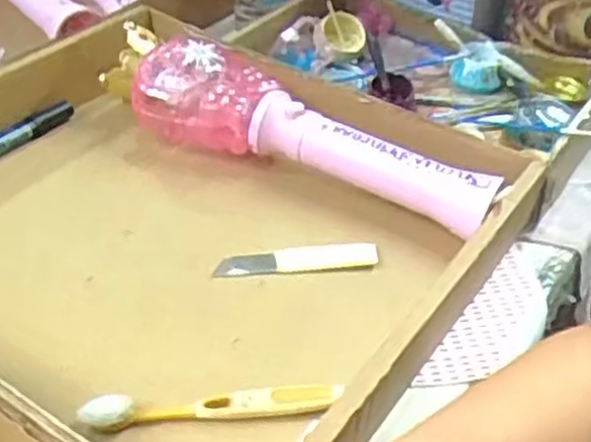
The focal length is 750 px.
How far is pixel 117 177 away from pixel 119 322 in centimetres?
14.1

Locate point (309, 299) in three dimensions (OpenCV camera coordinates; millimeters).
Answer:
(9, 49, 470)

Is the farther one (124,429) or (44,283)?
(44,283)

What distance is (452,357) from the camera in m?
0.444

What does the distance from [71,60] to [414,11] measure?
0.324 m

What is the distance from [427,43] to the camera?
725 mm

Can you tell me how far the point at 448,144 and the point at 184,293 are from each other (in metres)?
0.223

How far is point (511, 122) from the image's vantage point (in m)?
0.604

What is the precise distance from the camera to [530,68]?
2.182 ft

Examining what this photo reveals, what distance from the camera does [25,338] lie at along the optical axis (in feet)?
1.412

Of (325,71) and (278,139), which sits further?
(325,71)

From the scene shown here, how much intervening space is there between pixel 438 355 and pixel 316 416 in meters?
0.092

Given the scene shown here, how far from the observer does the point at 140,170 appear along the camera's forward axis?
22.09 inches

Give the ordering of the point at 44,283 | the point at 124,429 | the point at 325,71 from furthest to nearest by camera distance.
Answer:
the point at 325,71 > the point at 44,283 > the point at 124,429

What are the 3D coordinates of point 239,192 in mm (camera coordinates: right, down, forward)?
(-41, -21, 549)

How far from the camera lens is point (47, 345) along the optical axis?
0.430m

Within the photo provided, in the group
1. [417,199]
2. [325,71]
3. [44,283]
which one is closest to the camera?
[44,283]

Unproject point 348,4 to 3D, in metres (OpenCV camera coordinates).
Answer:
(0.051, -0.210, 0.726)

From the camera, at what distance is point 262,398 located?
397mm

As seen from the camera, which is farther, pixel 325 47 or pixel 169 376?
pixel 325 47

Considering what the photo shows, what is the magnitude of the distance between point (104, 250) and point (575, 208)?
347 millimetres

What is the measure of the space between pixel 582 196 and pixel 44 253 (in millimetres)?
397

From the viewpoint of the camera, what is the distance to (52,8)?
0.658m
